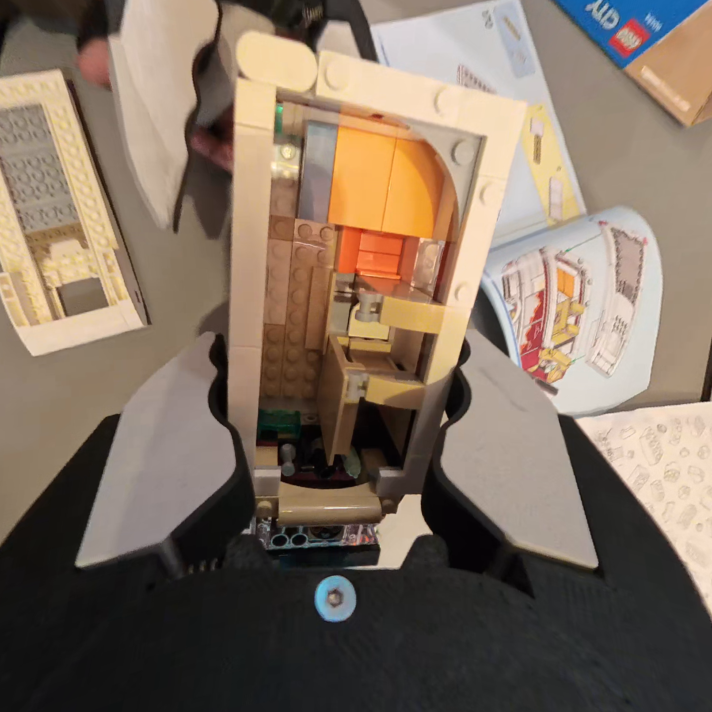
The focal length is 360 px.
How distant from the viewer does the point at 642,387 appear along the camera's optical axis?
0.305 metres

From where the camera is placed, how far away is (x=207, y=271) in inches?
9.41

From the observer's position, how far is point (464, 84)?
10.55 inches

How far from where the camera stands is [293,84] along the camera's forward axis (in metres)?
0.071

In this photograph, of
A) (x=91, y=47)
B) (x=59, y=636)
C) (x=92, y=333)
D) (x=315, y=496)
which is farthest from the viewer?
(x=92, y=333)

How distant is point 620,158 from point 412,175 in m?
0.315

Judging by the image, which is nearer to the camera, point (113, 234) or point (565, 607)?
point (565, 607)

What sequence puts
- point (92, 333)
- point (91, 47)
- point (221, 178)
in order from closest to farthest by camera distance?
1. point (91, 47)
2. point (92, 333)
3. point (221, 178)

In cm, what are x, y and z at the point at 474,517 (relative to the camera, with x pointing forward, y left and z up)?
(6.6, -2.1, -2.9)

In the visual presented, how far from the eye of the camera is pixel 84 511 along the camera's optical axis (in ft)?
0.209

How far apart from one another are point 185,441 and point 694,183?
439mm

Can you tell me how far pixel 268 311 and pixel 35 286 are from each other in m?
0.196

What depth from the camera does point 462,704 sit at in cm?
4.2

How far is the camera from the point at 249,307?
0.282 ft

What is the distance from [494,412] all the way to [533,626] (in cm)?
4.7

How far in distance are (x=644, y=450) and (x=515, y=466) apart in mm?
298

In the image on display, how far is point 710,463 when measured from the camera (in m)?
0.308

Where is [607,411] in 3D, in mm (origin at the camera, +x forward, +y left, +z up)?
(302, -206, -45)

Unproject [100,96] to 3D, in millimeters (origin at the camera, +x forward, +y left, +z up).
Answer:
(222, 166, 168)

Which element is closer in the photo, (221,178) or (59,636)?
(59,636)

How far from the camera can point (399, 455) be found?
0.118 meters

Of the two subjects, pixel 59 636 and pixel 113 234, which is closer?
pixel 59 636

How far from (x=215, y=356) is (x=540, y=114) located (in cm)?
31.6
